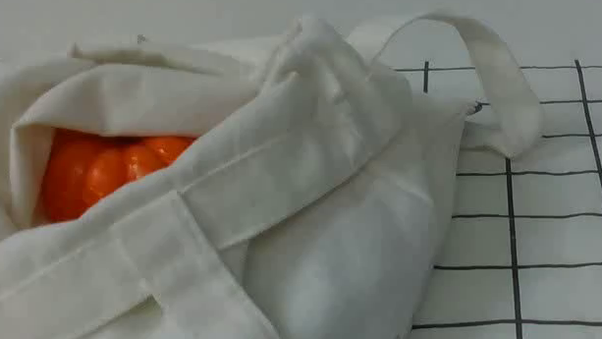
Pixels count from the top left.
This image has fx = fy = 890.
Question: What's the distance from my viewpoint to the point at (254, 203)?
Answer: approximately 30.8 cm

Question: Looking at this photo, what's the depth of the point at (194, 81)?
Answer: approximately 41.1 cm

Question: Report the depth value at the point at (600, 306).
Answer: approximately 36.1 cm

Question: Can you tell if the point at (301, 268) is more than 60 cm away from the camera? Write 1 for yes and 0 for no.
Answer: 0

